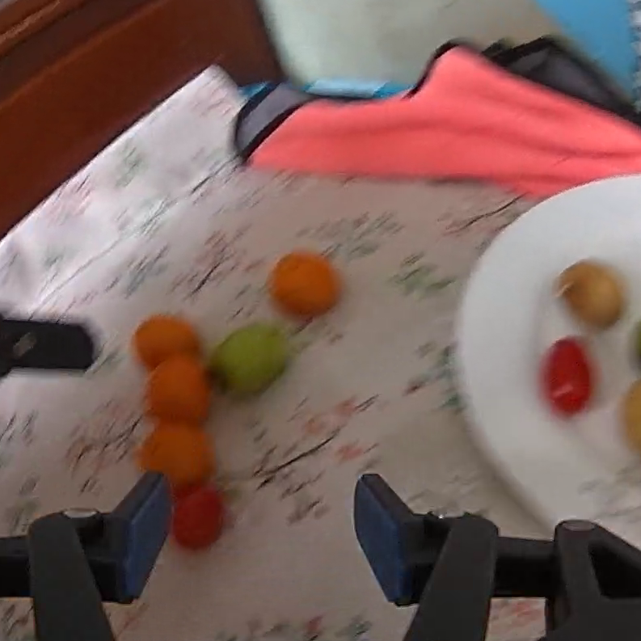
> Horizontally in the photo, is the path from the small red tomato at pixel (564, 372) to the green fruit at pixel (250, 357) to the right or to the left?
Left
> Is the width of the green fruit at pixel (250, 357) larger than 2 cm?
Yes
